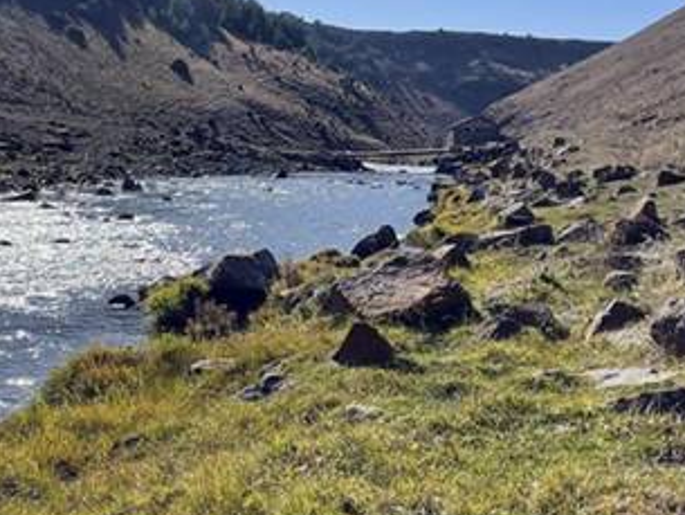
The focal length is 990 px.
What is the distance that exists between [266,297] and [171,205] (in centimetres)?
3244

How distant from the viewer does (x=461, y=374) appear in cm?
1364

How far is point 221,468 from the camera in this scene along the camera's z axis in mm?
10810

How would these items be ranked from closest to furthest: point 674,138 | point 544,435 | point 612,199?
point 544,435 → point 612,199 → point 674,138

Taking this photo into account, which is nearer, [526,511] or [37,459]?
[526,511]

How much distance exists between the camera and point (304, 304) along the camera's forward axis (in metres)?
21.2

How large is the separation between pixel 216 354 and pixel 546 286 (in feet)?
20.1

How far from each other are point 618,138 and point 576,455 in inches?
2150

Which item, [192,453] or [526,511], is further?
[192,453]

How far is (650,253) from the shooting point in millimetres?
19896

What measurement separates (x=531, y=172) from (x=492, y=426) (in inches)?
1730

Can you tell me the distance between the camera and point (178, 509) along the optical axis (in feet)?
32.3

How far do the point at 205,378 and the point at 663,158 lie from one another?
30750 millimetres

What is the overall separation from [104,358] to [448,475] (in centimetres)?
1054

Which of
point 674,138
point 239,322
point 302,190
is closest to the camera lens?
point 239,322

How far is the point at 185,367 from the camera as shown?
58.9ft

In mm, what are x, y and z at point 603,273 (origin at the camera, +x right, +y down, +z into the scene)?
(4886, 276, 19454)

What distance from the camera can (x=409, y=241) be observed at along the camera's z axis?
1334 inches

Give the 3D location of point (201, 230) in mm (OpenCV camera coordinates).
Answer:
(-6632, -1255, 45942)

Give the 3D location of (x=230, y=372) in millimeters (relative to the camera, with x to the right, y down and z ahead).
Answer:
(-1919, 1936, 16841)

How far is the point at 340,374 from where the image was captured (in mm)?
14104

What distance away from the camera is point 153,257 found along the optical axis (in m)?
36.9
